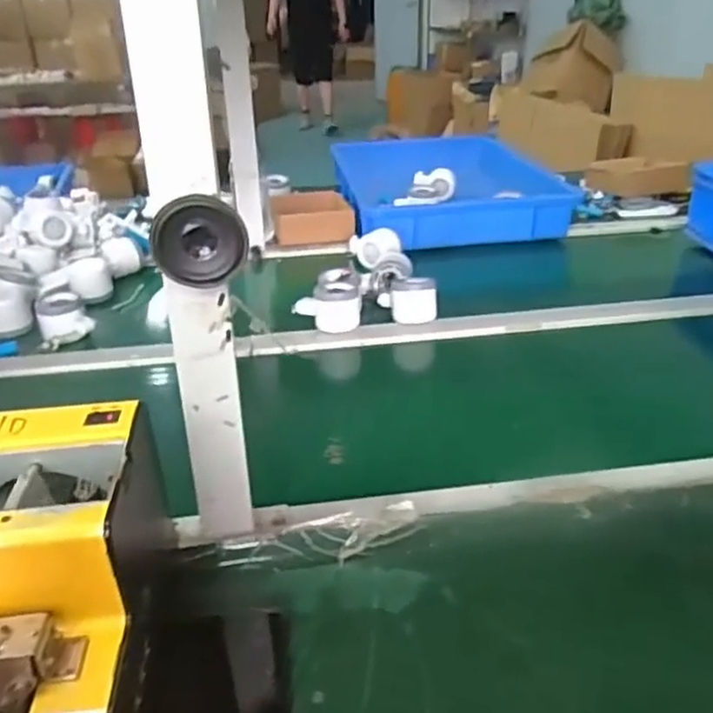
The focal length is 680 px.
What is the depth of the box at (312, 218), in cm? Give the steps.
Edge pixels: (273, 221), (354, 215)
Actual span ~ 14.8 cm
Apparent span = sqrt((354 - 273)**2 + (221 - 215)**2) = 81 px
Distance = focal length * actual span / apparent span = 680 * 14.8 / 81 = 124.2 cm
